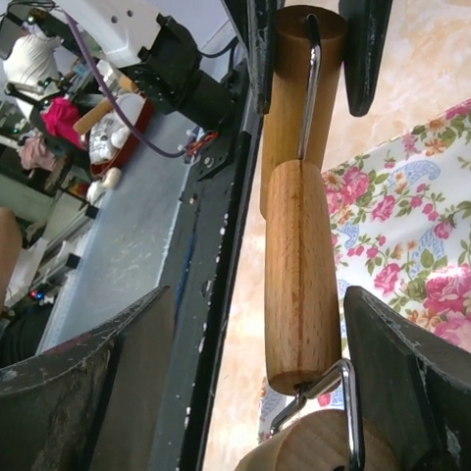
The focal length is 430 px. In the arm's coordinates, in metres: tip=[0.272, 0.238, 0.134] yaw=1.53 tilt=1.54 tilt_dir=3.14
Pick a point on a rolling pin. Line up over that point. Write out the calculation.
Rolling pin: pixel (302, 340)
Going straight down, the gripper lands at: (430, 380)
Error right in the picture ≈ 0.020 m, after correcting for the viewing angle (in raw pixels, the point is left of the landing spot)
Error up in the picture ≈ -0.022 m, after correcting for the viewing angle (in raw pixels, the point is above the landing spot)
Picture right, in the arm's axes = (cos(yaw), sin(yaw)) = (cos(1.53), sin(1.53)) = (0.041, 0.999)
Picture up, in the arm's axes = (-sin(yaw), cos(yaw)) = (-0.999, 0.041)
Move = error right * picture right + error up * picture up = 0.020 * (0.041, 0.999) + (-0.022) * (-0.999, 0.041) = (0.023, 0.019) m
Target = tip + move = (0.272, 0.238) + (0.023, 0.019) = (0.295, 0.257) m
Distance to move = sqrt(0.023^2 + 0.019^2) = 0.030 m
Lined up to begin with (within 0.02 m)? 0.030 >= 0.02, so no
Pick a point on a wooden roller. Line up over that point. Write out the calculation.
Wooden roller: pixel (283, 122)
Going straight down, the gripper lands at: (430, 380)
Error right in the picture ≈ 0.024 m, after correcting for the viewing angle (in raw pixels, the point is left of the landing spot)
Error up in the picture ≈ 0.064 m
Picture right, in the arm's axes = (cos(yaw), sin(yaw)) = (cos(1.53), sin(1.53)) = (0.041, 0.999)
Picture up, in the arm's axes = (-sin(yaw), cos(yaw)) = (-0.999, 0.041)
Move = error right * picture right + error up * picture up = 0.024 * (0.041, 0.999) + 0.064 * (-0.999, 0.041) = (-0.063, 0.027) m
Target = tip + move = (0.272, 0.238) + (-0.063, 0.027) = (0.209, 0.265) m
Distance to move = sqrt((-0.063)^2 + 0.027^2) = 0.069 m
Lined up to begin with (within 0.02 m)? 0.069 >= 0.02, so no
